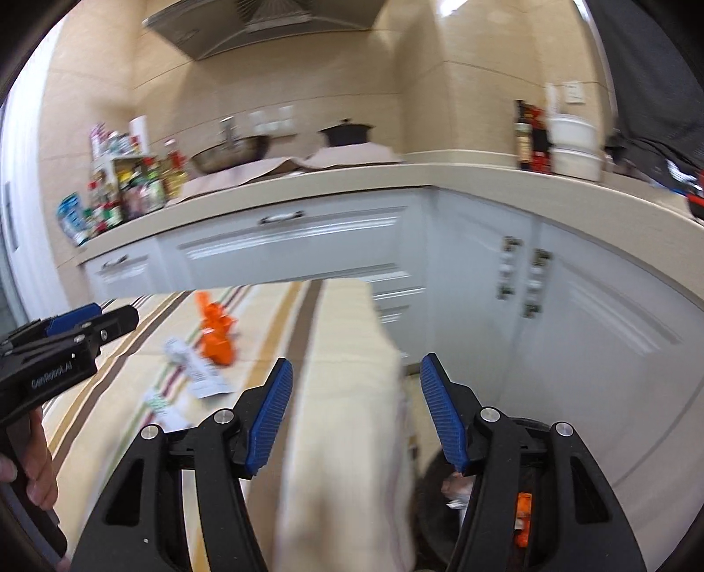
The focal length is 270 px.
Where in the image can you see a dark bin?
(434, 493)

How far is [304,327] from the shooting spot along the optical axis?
0.337 meters

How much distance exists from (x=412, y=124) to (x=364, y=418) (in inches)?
44.80

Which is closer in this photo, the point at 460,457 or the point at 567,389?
the point at 460,457

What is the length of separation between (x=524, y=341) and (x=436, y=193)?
0.458 meters

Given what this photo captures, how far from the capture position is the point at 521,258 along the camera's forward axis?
0.395 metres

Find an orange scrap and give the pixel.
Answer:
[524,515]

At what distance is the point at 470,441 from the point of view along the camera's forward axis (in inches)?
2.67

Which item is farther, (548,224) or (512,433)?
(548,224)

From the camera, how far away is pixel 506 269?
41.0 cm

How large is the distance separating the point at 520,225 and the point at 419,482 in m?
0.424

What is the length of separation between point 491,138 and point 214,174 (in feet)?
3.019

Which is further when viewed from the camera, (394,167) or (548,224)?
(394,167)

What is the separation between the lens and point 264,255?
0.703 meters

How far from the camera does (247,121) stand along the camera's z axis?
0.964 m

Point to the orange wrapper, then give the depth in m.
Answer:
[216, 339], 0.266 m

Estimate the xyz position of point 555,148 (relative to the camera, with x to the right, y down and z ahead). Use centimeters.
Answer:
(60.9, -44.9, 56.1)

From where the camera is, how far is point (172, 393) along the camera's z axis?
0.772 ft

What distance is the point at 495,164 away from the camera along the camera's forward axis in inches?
28.45

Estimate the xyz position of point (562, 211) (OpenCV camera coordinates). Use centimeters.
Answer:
(26.4, -10.8, 25.7)
